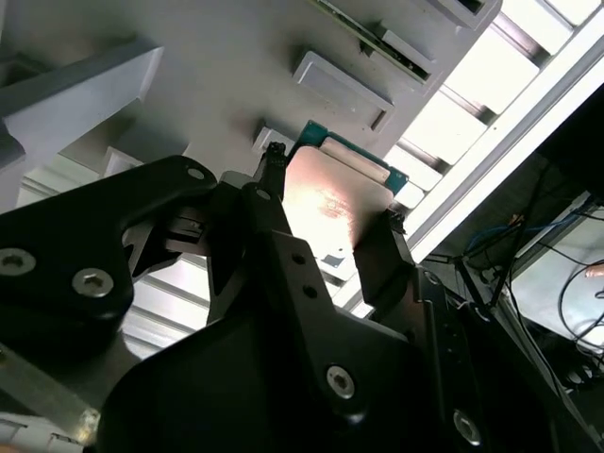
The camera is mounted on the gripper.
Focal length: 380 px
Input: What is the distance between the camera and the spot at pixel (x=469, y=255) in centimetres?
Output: roughly 120 centimetres
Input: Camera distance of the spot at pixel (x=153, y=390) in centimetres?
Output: roughly 6 centimetres
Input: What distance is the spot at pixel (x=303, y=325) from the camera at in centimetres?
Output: roughly 7 centimetres
